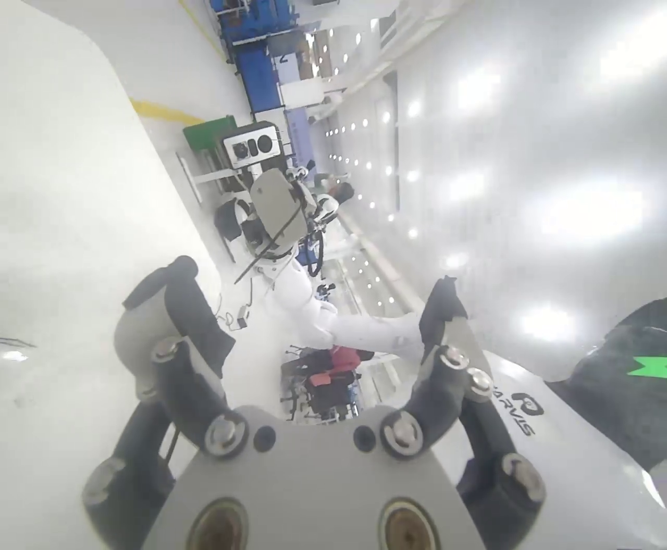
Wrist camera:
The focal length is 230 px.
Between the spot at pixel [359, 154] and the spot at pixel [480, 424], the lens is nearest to the spot at pixel [480, 424].
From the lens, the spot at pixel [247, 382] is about 2.41 m away.
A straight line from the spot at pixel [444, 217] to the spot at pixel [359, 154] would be 3.55 m long.
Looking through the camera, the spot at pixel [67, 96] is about 0.36 m away.
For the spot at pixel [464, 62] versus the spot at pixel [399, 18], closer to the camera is the spot at pixel [464, 62].
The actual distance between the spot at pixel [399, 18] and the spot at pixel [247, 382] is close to 7.00 m.
